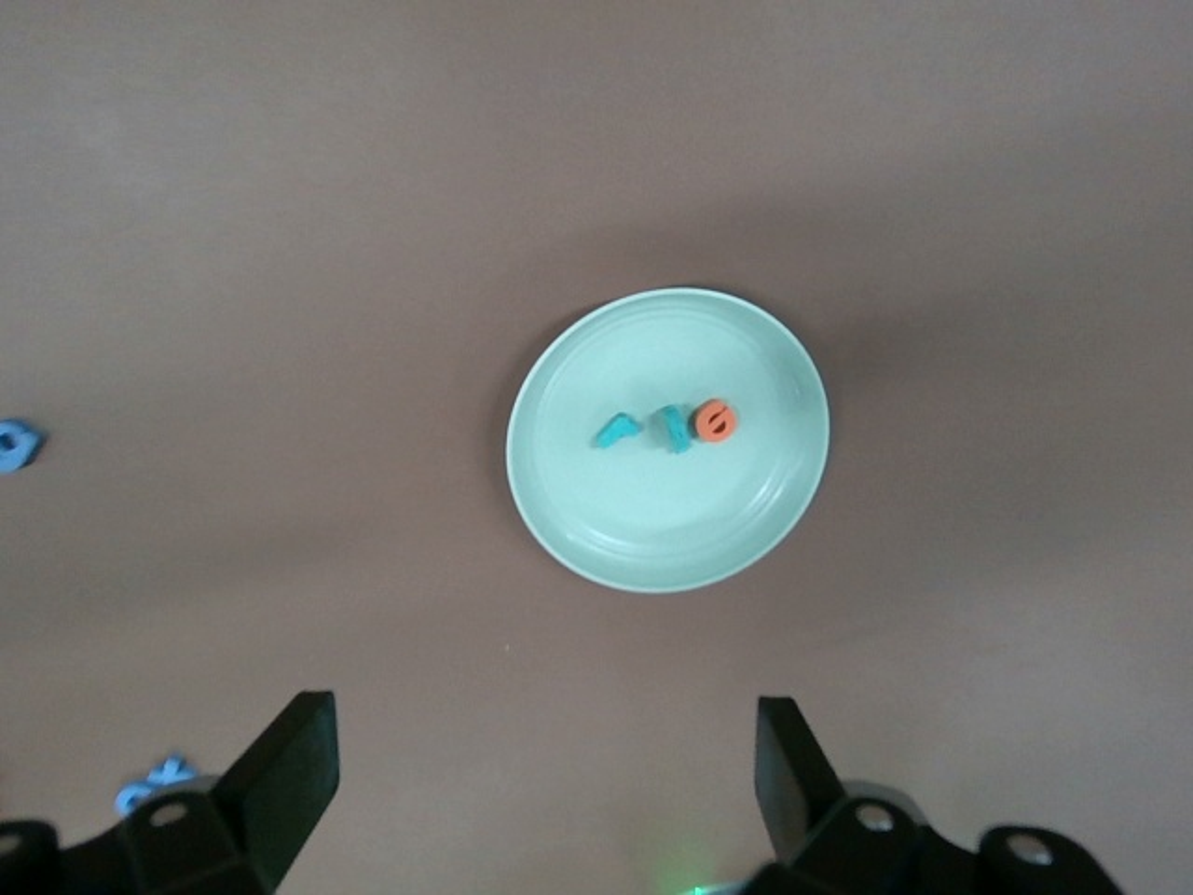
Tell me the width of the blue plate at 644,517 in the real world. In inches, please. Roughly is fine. 8
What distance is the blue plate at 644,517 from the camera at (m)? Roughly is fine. 0.48
